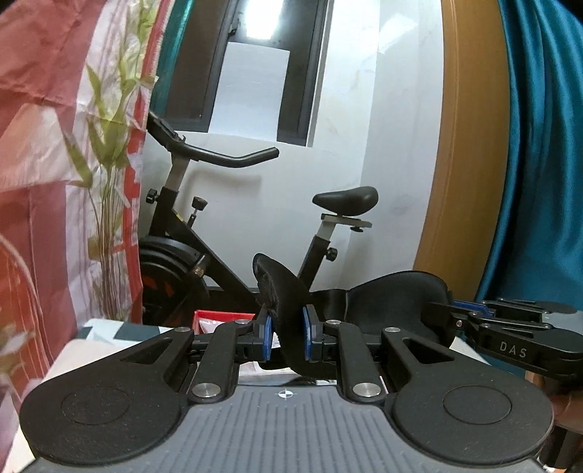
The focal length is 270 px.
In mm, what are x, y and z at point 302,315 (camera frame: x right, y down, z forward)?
(8, 35, 133)

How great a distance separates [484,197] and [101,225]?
43.65 inches

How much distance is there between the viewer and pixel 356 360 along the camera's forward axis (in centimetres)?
7.4

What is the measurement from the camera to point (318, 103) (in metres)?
1.141

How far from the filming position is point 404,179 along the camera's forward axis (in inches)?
36.24

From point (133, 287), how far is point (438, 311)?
2.728 ft

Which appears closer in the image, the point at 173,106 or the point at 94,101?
the point at 94,101

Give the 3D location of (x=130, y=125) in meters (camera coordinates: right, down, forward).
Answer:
(-0.408, -0.312, 0.576)

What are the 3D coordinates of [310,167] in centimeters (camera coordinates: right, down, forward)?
(11.1, -35.8, 121.8)

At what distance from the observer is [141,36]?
46.7cm

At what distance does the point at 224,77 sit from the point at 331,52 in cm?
54.2

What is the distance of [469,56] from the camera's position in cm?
56.7

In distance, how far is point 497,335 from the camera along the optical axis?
0.421 feet

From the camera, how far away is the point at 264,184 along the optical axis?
3.943ft

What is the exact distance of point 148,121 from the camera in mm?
709

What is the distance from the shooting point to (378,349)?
9.0cm

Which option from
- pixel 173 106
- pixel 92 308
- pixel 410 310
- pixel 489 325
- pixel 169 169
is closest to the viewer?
pixel 489 325

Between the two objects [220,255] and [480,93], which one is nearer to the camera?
[480,93]

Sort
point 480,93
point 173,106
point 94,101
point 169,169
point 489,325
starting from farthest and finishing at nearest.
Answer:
point 173,106
point 169,169
point 480,93
point 94,101
point 489,325

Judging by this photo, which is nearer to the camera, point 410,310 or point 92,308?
point 410,310

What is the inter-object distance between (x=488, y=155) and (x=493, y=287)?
1.546 feet

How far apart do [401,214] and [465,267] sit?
1.002 ft

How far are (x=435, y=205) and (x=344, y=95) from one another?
744 mm
